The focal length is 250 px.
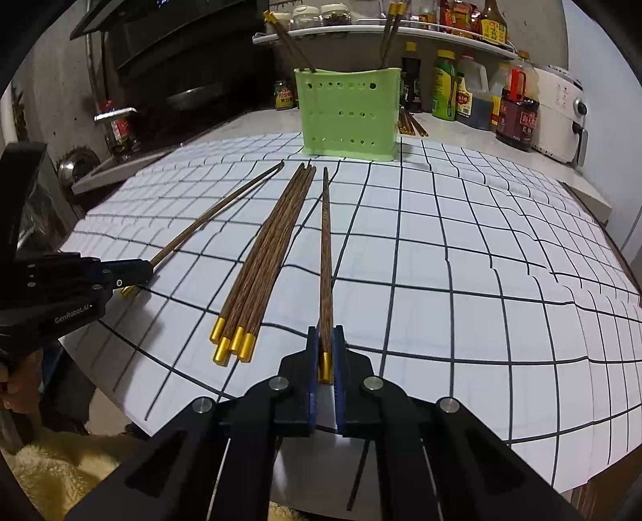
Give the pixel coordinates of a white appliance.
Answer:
[562, 116]

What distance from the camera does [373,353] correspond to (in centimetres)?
12.8

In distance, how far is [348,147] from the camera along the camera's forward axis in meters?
0.314

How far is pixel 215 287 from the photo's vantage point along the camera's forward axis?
167mm

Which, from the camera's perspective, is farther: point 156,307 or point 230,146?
point 230,146

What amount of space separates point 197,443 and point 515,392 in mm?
152

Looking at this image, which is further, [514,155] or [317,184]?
[514,155]

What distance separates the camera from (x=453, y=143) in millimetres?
398

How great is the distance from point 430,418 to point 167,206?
337 millimetres

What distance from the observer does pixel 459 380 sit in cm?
11.0

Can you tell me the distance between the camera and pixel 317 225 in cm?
20.7

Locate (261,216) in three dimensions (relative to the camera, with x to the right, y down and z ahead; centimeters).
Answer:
(-6.0, -5.4, 22.5)

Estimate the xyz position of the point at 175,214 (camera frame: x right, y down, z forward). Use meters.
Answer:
(-0.175, -0.070, 0.247)

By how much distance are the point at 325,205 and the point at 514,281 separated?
0.587 ft

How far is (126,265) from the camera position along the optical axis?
5.66 inches

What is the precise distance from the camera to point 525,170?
1.064ft

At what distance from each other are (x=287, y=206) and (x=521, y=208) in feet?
0.910

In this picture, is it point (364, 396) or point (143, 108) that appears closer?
point (364, 396)
